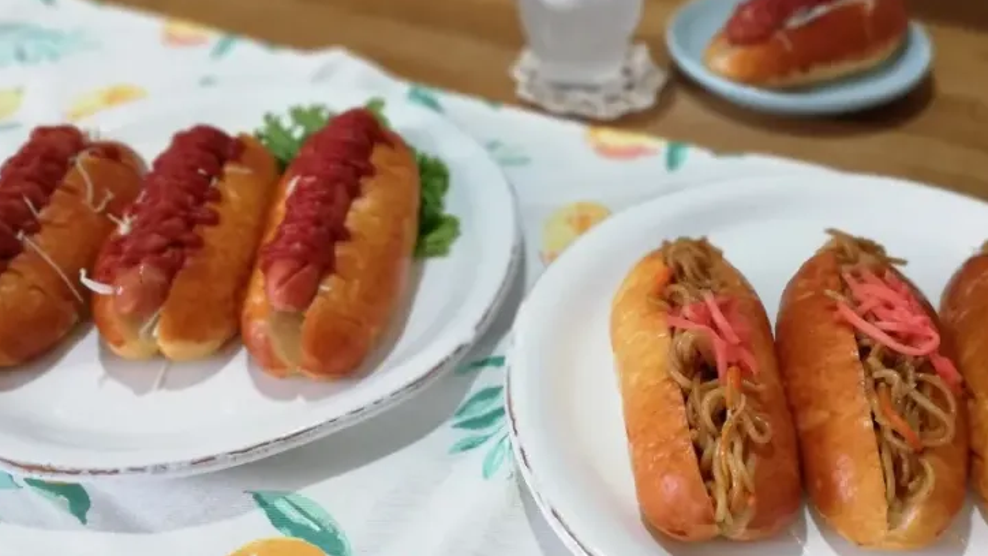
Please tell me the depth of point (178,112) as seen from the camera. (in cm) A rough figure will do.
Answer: around 80 centimetres
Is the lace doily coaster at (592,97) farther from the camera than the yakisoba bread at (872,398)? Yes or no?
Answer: yes
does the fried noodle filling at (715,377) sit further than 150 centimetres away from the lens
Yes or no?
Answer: no
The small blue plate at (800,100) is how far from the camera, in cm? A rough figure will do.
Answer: around 83 centimetres
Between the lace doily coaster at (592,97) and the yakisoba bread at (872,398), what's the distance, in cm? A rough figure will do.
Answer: around 32 centimetres
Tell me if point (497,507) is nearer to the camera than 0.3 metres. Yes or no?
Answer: no
